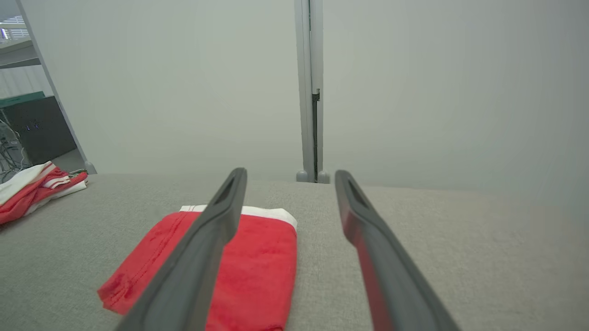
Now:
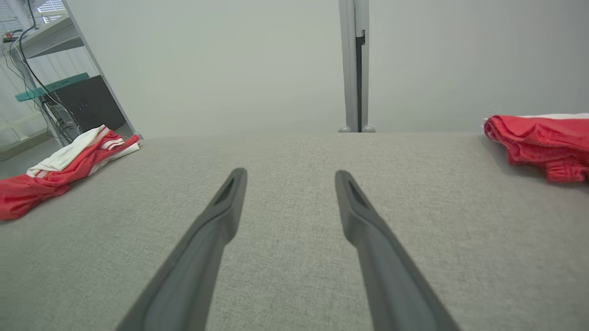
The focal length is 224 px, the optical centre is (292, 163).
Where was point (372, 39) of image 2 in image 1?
[326, 97]
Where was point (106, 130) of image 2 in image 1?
[52, 167]
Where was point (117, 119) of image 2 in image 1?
[68, 144]
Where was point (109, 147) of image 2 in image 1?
[52, 186]
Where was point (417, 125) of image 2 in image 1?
[366, 173]
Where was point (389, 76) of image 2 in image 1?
[341, 129]
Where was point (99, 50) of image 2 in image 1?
[59, 77]
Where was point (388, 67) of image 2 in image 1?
[340, 122]
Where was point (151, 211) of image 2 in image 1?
[87, 264]
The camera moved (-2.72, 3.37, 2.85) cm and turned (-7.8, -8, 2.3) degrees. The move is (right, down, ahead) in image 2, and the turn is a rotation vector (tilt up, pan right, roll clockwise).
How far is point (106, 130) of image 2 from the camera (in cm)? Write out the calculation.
Same point in image 1: (52, 167)
Lens distortion: too large to triangulate
Estimated depth ≈ 47.7 cm
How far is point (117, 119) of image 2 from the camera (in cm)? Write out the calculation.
Same point in image 1: (68, 144)
Lens distortion: too large to triangulate
Estimated depth ≈ 197.6 cm
